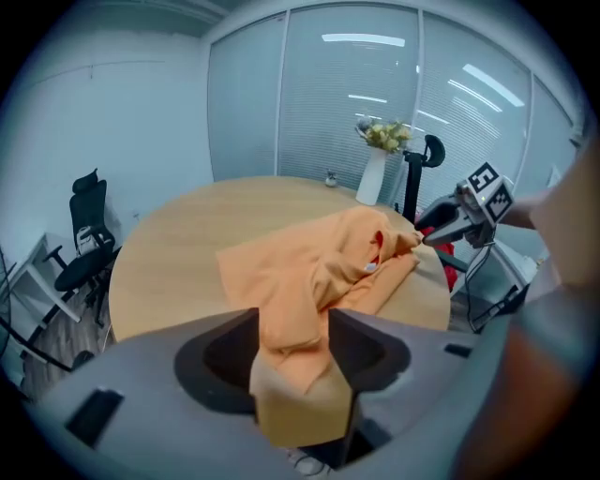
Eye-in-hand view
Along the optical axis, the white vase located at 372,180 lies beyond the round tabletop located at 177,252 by 11.0 inches.
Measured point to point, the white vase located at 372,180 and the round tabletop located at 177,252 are 26.8 inches apart.
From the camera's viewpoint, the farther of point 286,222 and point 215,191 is point 215,191.
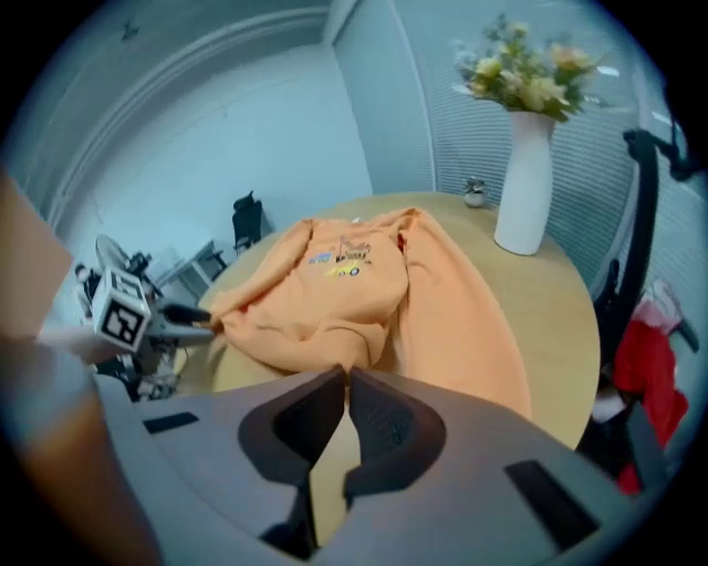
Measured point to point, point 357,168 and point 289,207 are 38.8 inches apart.
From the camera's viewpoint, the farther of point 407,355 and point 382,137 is point 382,137.
